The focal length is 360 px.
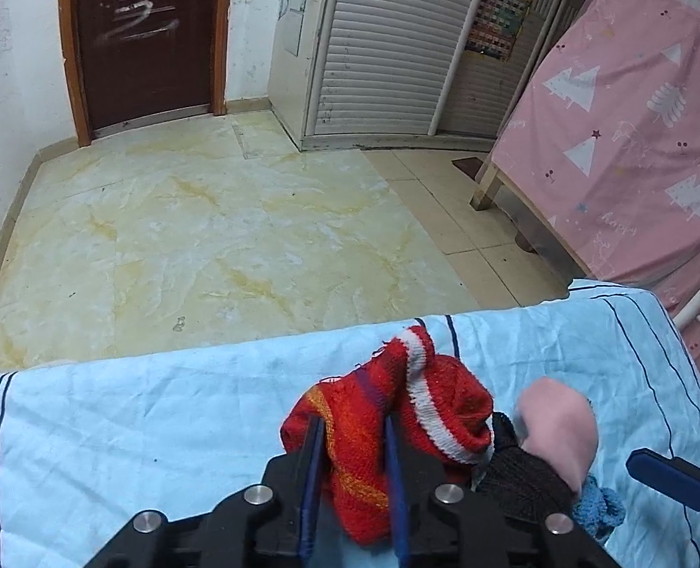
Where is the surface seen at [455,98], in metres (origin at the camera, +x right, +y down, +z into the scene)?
(0.591, -1.085, 1.826)

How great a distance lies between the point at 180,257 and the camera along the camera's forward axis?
1.157 m

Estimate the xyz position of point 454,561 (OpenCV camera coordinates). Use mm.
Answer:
(22, 57, 57)

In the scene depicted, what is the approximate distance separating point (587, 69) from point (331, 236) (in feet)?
4.015

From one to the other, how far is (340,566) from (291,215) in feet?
4.441

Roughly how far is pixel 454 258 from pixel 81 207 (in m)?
1.619

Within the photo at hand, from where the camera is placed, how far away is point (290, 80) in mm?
1606

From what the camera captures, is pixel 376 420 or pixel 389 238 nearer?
pixel 376 420

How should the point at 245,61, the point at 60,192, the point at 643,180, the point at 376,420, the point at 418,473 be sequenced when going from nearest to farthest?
the point at 418,473 < the point at 376,420 < the point at 643,180 < the point at 60,192 < the point at 245,61

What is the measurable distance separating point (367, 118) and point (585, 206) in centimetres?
110.9

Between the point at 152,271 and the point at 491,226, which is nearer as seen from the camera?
the point at 152,271

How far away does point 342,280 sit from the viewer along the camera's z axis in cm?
120.8

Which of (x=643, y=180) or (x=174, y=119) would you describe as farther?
(x=174, y=119)

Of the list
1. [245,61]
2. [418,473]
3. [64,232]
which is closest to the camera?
[418,473]

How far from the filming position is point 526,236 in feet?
4.959

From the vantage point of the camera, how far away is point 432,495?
0.070m

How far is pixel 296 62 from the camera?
148.5 centimetres

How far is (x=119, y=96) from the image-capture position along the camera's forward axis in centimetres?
154.9

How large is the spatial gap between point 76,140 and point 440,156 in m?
2.116

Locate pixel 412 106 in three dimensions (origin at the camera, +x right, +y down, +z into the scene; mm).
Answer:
(323, -948, 1736)

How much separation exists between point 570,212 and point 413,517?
142.9 centimetres

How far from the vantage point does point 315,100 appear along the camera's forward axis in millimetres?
1513

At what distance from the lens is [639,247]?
970mm
